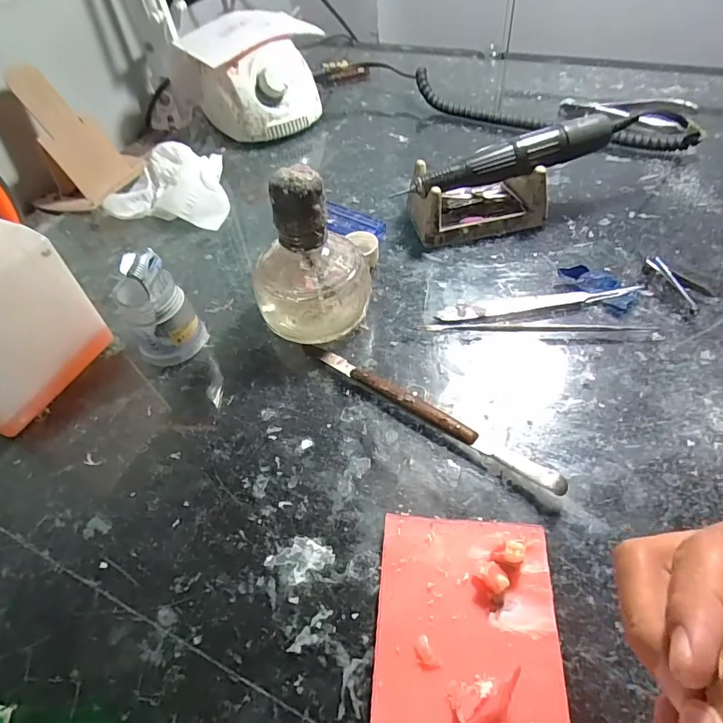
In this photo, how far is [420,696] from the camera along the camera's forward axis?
18.7 centimetres

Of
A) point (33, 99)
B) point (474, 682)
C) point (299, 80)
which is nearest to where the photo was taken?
point (474, 682)

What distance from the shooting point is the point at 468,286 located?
333 millimetres

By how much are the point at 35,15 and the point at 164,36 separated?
138 millimetres

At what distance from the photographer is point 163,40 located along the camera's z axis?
46.8cm

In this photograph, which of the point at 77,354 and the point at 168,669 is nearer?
the point at 168,669

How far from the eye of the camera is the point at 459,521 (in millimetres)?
230

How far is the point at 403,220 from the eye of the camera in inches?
15.43

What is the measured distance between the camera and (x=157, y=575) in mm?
229

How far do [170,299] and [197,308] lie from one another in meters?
0.058

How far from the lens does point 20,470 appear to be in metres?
0.271

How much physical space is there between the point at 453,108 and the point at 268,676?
0.521 metres

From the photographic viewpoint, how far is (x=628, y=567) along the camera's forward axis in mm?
151

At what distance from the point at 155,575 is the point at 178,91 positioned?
0.495 m

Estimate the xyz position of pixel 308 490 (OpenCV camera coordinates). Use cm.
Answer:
(-2.9, 6.9, 24.9)

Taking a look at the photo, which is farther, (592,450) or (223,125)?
(223,125)

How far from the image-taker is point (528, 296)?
0.321 meters

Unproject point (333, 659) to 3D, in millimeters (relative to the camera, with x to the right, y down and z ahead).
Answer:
(-12, 129, 202)

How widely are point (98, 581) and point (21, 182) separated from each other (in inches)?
16.10

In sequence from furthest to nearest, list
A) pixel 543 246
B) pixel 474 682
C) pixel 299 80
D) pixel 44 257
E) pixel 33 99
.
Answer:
pixel 299 80 → pixel 33 99 → pixel 543 246 → pixel 44 257 → pixel 474 682

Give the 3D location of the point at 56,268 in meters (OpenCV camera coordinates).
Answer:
(-0.176, -0.053, 0.269)

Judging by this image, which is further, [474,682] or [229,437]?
[229,437]

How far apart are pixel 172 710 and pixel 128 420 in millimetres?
158
